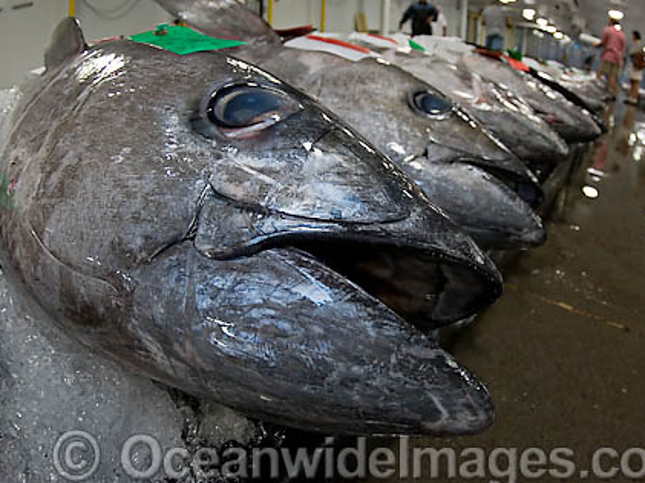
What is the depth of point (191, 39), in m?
1.25
